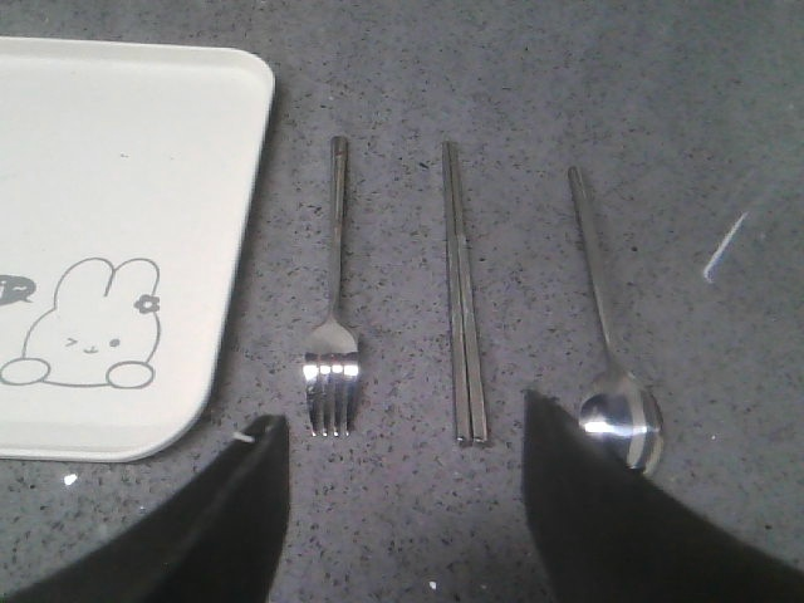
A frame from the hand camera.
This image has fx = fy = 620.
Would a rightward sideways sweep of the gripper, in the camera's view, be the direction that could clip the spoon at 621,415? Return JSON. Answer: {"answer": "yes"}
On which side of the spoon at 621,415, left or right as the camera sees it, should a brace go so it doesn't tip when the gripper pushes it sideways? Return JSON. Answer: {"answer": "right"}
